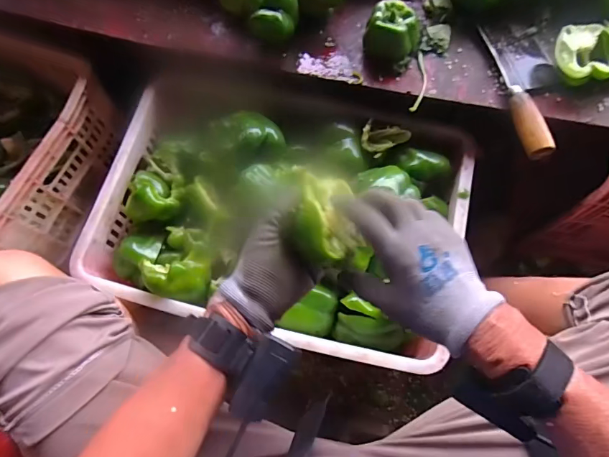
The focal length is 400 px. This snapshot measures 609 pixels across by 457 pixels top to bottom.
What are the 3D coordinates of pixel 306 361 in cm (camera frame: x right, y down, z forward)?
(0.3, 25.8, 77.8)

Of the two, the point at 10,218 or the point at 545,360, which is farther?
the point at 10,218

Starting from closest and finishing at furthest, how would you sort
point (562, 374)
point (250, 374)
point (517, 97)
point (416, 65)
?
1. point (562, 374)
2. point (250, 374)
3. point (517, 97)
4. point (416, 65)

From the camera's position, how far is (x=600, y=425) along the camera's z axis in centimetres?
27.2

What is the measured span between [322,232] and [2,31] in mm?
946

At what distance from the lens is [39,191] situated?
649 mm

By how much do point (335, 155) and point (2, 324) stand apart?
1.424ft

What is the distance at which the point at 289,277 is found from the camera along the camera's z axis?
1.261 feet

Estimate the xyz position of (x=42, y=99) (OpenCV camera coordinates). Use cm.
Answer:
(-61.7, -30.4, 94.4)

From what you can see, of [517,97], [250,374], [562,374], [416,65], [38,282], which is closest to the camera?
[562,374]

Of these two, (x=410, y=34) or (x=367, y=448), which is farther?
(x=410, y=34)

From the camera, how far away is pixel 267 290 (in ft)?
1.207

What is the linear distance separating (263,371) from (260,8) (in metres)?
0.466

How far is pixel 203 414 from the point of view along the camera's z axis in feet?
1.088

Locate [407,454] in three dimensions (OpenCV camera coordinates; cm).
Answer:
(10.1, 22.2, 39.5)

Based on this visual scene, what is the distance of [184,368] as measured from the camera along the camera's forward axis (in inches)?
12.94

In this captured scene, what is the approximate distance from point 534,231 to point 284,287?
26.02 inches

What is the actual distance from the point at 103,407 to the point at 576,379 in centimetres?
39.3

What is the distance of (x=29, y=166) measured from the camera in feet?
2.026

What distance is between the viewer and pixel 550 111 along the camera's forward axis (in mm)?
537

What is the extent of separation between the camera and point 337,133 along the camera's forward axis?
0.604 meters

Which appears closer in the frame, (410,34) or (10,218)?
(410,34)

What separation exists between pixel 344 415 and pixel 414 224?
0.522 m
